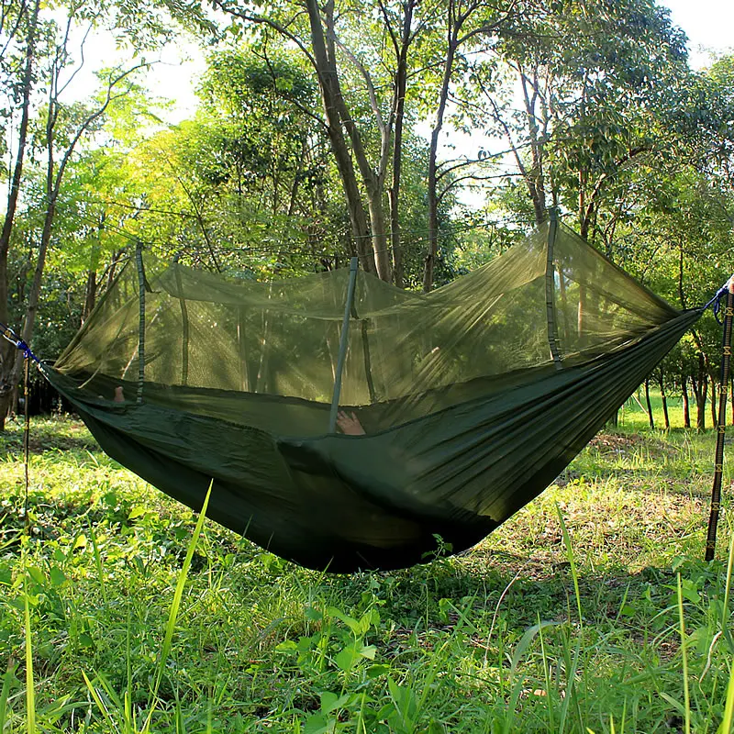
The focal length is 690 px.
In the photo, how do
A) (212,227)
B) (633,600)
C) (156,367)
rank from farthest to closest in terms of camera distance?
(212,227) > (156,367) > (633,600)

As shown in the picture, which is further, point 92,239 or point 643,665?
point 92,239

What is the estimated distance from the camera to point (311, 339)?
2.60 metres

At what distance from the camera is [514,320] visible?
2393 millimetres

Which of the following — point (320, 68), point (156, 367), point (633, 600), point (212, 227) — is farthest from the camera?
point (212, 227)

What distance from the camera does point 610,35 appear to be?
4.70m

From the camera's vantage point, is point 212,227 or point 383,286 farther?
point 212,227

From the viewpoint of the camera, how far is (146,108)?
8.06 m

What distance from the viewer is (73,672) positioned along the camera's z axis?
1.57 meters

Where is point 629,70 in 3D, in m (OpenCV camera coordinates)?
(1.81, -2.04, 4.77)

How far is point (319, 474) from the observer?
2051 millimetres

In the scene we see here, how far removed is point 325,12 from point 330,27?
0.30 ft

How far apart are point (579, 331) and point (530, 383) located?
266 mm

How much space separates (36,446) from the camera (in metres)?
5.47

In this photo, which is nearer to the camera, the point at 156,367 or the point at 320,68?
the point at 156,367

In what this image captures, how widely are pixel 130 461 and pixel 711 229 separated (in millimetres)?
7636

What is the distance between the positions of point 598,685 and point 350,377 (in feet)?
4.84

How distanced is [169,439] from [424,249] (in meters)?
6.75

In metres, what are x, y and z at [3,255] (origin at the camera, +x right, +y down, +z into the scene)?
(-2.83, -0.87, 5.39)

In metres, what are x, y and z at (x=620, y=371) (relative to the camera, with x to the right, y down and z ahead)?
(0.84, 0.01, 2.29)

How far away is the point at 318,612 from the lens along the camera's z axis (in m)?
1.78

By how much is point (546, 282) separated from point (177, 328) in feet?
4.52

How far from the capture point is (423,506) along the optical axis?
207 cm
